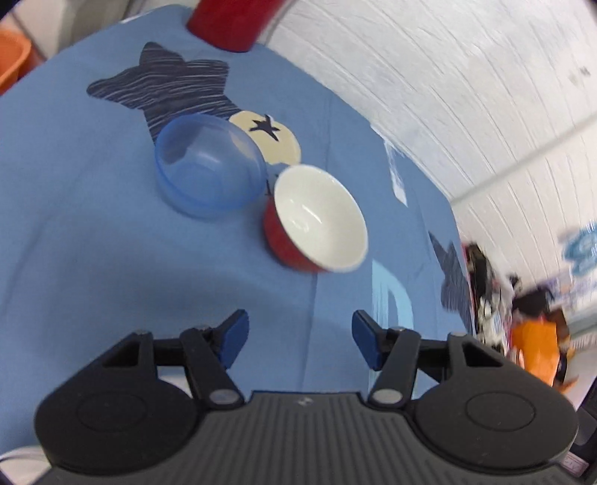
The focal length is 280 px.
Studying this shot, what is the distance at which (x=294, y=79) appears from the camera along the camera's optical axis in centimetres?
45.0

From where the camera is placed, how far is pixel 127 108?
0.216 metres

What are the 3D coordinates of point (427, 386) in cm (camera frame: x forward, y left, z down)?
(33.1, -16.6, 19.5)

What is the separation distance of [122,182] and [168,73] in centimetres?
18.2

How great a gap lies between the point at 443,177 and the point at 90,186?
0.760m

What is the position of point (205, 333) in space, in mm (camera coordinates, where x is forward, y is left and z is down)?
(97, 39, 32)

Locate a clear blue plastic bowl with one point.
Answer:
[208, 171]

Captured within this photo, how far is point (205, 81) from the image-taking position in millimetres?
304

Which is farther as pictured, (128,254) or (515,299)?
(515,299)

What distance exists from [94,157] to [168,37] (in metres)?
0.263

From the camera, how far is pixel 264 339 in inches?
8.88

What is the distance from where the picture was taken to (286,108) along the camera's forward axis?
1.277 feet

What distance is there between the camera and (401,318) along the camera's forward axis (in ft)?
1.172

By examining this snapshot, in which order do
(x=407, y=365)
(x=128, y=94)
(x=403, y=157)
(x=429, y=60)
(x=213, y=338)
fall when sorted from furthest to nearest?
(x=403, y=157)
(x=429, y=60)
(x=128, y=94)
(x=213, y=338)
(x=407, y=365)

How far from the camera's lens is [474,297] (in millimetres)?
786

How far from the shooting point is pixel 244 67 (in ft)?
1.219

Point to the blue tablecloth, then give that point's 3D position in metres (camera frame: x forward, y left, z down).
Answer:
[92, 243], at (0.162, 0.161, -0.004)

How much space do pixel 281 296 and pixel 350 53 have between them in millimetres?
488
